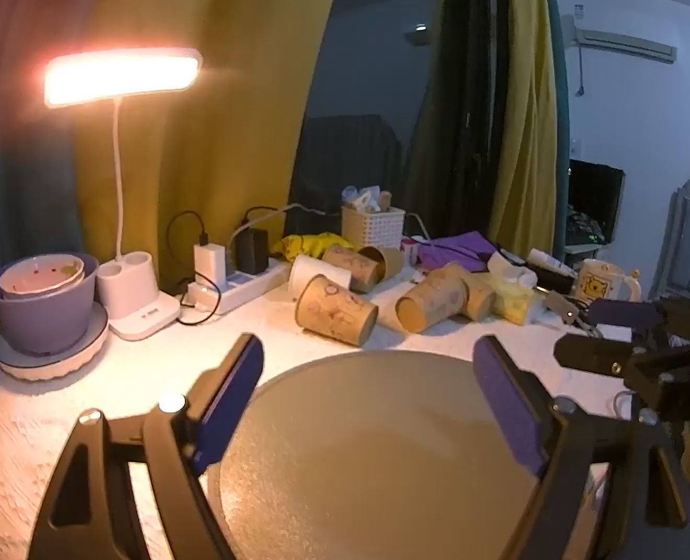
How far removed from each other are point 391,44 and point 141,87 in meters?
1.08

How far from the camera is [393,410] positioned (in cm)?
27.9

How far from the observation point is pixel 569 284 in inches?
21.48

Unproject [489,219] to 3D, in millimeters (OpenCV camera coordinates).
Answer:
(574, -237, 1172)

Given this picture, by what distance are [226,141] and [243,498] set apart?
442mm

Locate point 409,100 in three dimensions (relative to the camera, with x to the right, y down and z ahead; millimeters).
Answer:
(249, -712, 1117)

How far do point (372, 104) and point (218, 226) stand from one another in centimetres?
80.1

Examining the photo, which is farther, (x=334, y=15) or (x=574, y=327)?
(x=334, y=15)

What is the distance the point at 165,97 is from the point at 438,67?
3.869 ft

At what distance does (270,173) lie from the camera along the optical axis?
19.39 inches

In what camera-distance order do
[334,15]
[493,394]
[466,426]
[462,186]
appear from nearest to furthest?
1. [493,394]
2. [466,426]
3. [334,15]
4. [462,186]

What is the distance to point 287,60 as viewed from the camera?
15.75 inches

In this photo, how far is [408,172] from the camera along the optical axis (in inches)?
48.56

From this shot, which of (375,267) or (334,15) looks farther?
(334,15)

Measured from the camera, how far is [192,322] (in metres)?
0.39

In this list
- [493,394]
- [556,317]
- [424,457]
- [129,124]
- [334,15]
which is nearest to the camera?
[493,394]

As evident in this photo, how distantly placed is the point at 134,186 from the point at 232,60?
0.22 metres

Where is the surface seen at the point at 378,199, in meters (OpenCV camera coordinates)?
(0.066, -0.160, 0.619)

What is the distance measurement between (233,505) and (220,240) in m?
0.39

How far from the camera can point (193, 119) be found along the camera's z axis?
379 mm

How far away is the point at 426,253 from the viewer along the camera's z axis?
25.62 inches

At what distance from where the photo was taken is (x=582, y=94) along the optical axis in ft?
4.66
